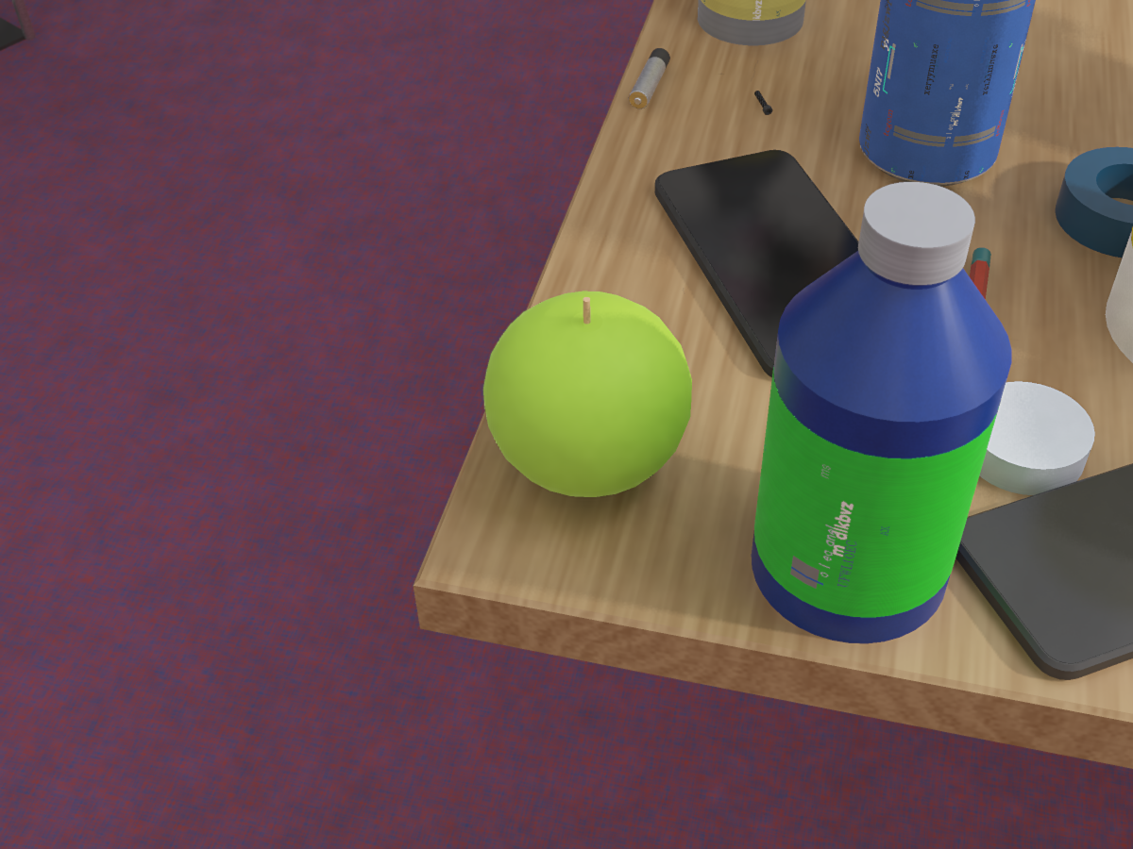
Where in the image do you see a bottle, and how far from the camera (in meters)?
[878, 424], 0.388 meters

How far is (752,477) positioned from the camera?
51.6 cm

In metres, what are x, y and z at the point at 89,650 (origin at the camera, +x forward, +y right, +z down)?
(1.290, -0.452, 0.214)

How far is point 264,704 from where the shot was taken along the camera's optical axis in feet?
4.08

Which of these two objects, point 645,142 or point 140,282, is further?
point 140,282

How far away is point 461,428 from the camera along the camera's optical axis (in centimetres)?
148.6

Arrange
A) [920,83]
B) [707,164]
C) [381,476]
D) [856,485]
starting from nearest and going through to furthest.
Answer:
[856,485] < [920,83] < [707,164] < [381,476]

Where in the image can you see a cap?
(1037, 440)

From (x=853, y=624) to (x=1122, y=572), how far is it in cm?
9.9

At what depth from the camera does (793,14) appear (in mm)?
732

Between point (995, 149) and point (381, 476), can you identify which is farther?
point (381, 476)

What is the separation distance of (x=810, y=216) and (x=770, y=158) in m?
0.05

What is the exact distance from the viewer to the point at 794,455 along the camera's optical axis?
41.8 centimetres

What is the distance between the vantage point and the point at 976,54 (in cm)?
58.9

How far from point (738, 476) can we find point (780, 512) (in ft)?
0.25

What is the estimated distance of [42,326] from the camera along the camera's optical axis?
1.62 meters

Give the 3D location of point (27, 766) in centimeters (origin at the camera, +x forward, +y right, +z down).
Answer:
(120.4, -47.6, 30.2)

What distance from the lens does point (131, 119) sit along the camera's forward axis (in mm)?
1929

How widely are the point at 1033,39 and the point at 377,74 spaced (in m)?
1.41
